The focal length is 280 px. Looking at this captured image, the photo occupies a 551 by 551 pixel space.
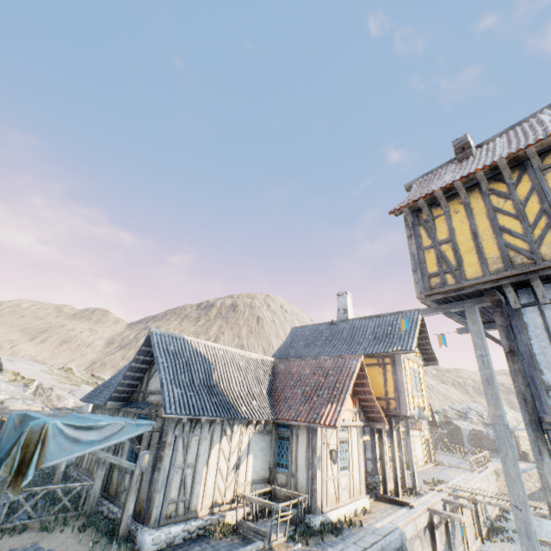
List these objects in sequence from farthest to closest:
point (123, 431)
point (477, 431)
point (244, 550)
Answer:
point (477, 431) > point (123, 431) > point (244, 550)

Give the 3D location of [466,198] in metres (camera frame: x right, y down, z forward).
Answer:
(5.34, -2.16, 7.71)

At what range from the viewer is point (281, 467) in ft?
37.9

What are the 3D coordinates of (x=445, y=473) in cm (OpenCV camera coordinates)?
(1361, 1581, 2205)

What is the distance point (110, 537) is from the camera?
7.93 metres

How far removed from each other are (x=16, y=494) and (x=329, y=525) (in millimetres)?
9473

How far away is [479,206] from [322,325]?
50.0 ft

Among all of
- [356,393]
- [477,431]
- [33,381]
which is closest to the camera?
[356,393]

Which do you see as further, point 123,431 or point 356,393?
point 356,393

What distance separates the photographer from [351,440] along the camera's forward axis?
12.9m

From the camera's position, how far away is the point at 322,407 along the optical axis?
37.3 feet

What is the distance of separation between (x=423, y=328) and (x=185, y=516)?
51.2 feet

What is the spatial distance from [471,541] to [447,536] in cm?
553

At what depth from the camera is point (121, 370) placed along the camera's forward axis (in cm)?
1666

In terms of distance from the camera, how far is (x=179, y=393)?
964cm

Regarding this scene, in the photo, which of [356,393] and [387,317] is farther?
[387,317]

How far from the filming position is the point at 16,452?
6730 millimetres

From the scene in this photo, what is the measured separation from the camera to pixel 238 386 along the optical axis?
12.5 meters

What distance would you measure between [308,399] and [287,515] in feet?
13.3

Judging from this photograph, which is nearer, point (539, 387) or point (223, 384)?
point (539, 387)

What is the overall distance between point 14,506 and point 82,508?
2.27m

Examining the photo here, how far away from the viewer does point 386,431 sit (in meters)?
16.4

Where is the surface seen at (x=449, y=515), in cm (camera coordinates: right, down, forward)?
(770, 1059, 1216)
